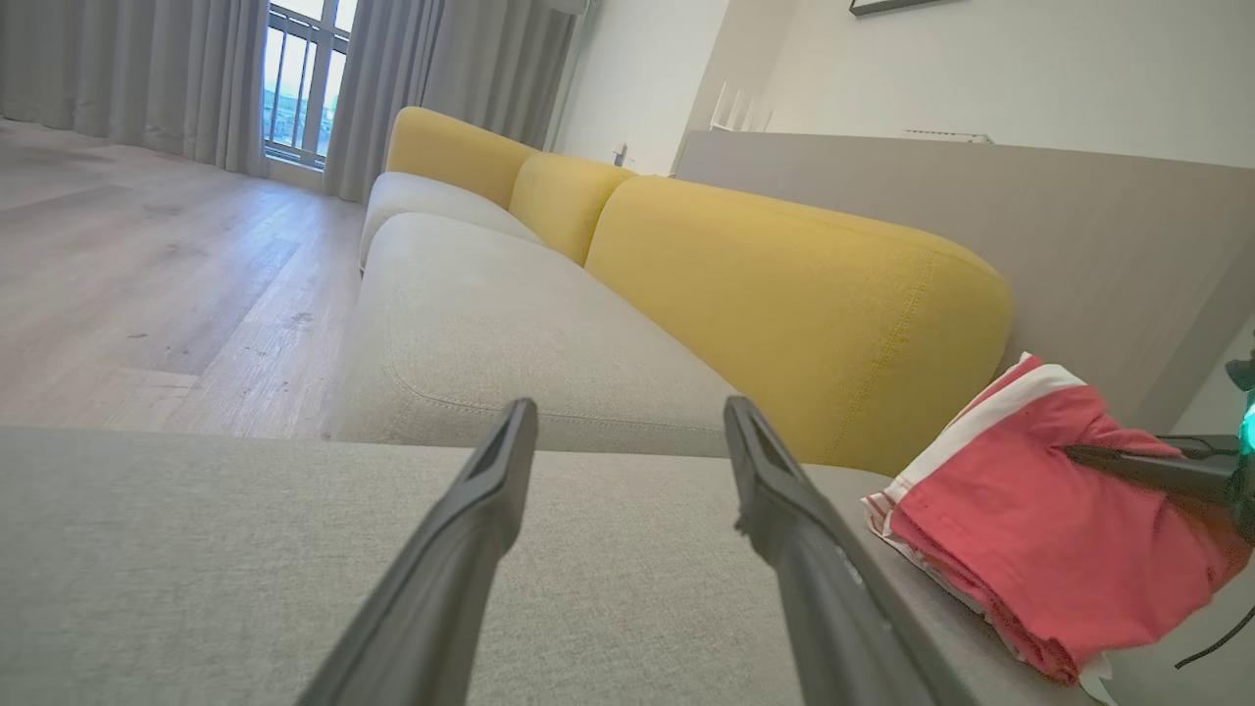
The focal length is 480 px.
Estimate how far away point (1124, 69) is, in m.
0.89
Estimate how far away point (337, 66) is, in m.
2.88
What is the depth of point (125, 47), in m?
2.31
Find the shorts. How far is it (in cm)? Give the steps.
Position in the image: (1029, 530)
Edges: (983, 612), (1141, 430)
Span in the image = √((1141 - 983)² + (612 - 430)²) = 241 px
Actual span ≈ 15.3 cm
Distance from the camera = focal length × actual span / span in the image = 480 × 15.3 / 241 = 30.5 cm
